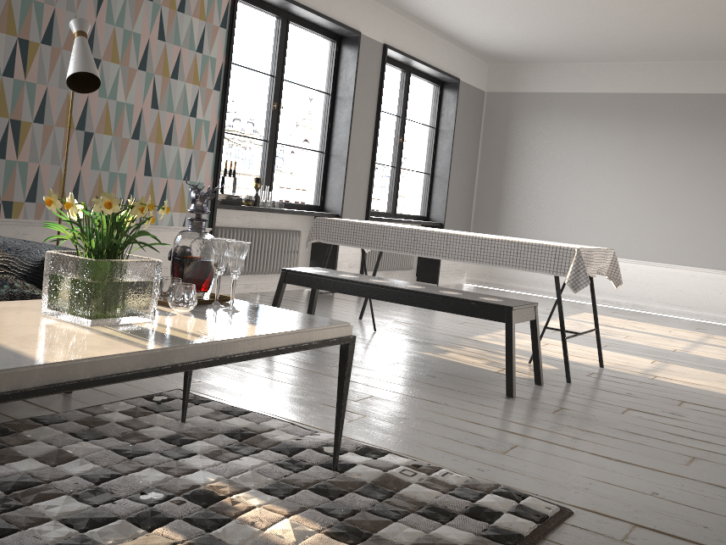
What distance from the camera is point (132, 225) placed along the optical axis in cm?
215

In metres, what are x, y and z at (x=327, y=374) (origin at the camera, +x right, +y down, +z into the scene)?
(-0.19, 0.53, 3.96)

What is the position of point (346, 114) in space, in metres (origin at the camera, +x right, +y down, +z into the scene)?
(-0.17, -1.57, 7.41)

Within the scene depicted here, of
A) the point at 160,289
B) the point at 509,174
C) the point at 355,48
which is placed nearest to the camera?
the point at 160,289

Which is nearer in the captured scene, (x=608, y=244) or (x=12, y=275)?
(x=12, y=275)

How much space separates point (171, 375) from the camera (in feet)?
11.8

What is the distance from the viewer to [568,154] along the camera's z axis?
9442 millimetres

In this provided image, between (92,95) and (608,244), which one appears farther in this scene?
(608,244)

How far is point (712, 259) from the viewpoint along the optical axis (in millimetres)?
8582

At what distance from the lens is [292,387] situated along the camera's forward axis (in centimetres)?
361

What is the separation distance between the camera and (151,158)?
5.40 metres

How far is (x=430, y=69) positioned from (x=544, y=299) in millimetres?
3094

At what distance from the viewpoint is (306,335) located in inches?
88.5

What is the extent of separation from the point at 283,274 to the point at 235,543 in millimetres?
2838

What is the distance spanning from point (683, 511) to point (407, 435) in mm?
1031

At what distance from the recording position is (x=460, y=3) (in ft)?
23.8

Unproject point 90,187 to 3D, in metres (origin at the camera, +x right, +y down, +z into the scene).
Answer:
(-1.82, -0.57, 5.01)

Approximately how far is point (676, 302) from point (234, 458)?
24.6 ft

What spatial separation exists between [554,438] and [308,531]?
1.52 meters

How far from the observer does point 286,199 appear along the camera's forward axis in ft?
183

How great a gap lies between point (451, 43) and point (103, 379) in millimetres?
8145

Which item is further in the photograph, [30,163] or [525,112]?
[525,112]

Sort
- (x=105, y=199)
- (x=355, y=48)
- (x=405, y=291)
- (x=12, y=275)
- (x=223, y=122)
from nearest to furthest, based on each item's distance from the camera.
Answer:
(x=105, y=199) → (x=12, y=275) → (x=405, y=291) → (x=223, y=122) → (x=355, y=48)
